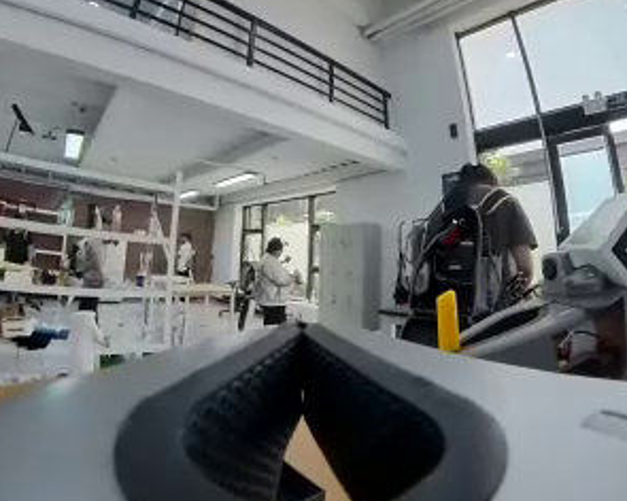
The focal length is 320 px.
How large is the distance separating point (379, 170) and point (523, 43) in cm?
291.3

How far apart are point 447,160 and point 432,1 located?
240.4 cm

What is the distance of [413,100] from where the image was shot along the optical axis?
14.725 ft

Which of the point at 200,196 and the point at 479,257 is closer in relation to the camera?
the point at 479,257

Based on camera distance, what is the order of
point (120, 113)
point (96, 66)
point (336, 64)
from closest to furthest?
point (96, 66) → point (120, 113) → point (336, 64)

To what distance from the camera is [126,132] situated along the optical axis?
140.45 inches

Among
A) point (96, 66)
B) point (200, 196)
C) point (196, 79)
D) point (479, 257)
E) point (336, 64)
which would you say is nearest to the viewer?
point (479, 257)

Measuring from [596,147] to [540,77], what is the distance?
1192 millimetres

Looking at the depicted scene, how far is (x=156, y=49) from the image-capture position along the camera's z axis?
204.6cm

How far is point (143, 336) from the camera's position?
2527 mm

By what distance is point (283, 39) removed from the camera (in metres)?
3.276

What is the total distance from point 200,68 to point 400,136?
10.866 ft

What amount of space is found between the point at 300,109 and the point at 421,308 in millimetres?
2688

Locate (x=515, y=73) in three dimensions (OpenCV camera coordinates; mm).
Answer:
(2865, -2314, 3582)

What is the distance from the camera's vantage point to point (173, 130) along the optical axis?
3596mm

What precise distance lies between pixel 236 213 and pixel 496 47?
5.367 m

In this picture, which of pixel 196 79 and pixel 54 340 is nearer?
pixel 54 340

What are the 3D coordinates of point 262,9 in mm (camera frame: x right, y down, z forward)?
(-629, -2941, 3191)

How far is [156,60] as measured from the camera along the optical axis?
211.1 centimetres

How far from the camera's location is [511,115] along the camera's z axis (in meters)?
3.702

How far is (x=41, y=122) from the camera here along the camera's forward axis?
3.087m

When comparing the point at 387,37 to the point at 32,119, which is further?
the point at 387,37

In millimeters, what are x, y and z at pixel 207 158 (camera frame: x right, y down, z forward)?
(-1667, -1400, 4690)
